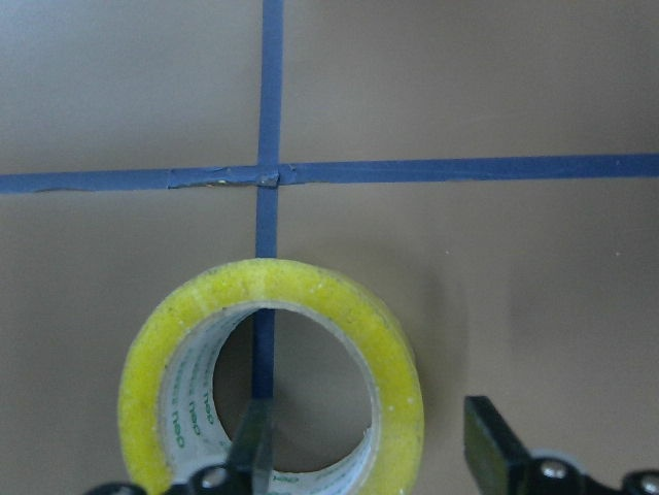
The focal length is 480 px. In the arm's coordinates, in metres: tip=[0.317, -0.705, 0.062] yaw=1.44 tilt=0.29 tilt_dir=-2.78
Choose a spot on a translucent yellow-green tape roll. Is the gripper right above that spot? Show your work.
Translucent yellow-green tape roll: at (170, 428)
Where the gripper would land: (367, 420)
Error right in the image ≈ -0.074 m
Error up in the image ≈ -0.005 m
Image right, in the arm's axes = (cos(yaw), sin(yaw)) = (cos(1.44), sin(1.44)) = (0.130, 0.991)
Image up, in the arm's axes = (-sin(yaw), cos(yaw)) = (-0.991, 0.130)
Move = error right · image right + error up · image up = -0.074 · (0.130, 0.991) + (-0.005) · (-0.991, 0.130) = (-0.005, -0.074) m
New position = tip + move = (0.317, -0.705) + (-0.005, -0.074) = (0.312, -0.779) m
Distance to move = √((-0.005)² + (-0.074)²) = 0.074 m
Lined up (within 0.02 m)? 0.074 ≥ 0.02, so no
